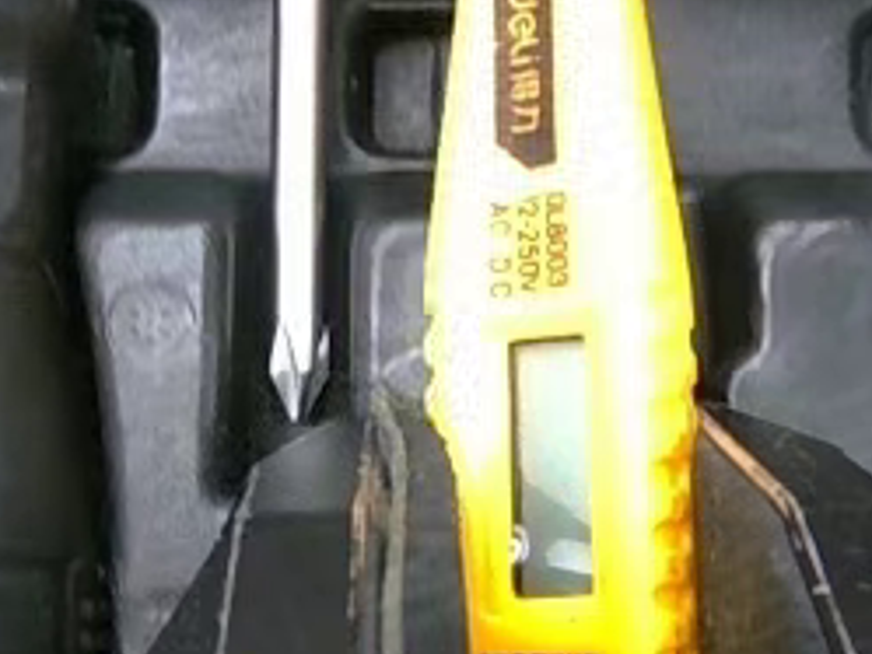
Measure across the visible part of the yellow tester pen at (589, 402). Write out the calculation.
Physical span ≈ 1.9 cm
Opposite edges: (425, 410), (694, 398)
Span in the image = √((694 − 425)² + (410 − 398)²) = 269 px
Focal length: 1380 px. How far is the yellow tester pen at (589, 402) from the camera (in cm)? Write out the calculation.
Depth = focal length × physical span ÷ span in the image = 1380 × 1.9 ÷ 269 = 9.7 cm
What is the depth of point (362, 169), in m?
0.117
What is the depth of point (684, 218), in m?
0.113
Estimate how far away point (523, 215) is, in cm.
10.1
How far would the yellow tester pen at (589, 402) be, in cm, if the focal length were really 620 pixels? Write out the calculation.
Depth = focal length × physical span ÷ span in the image = 620 × 1.9 ÷ 269 = 4.4 cm
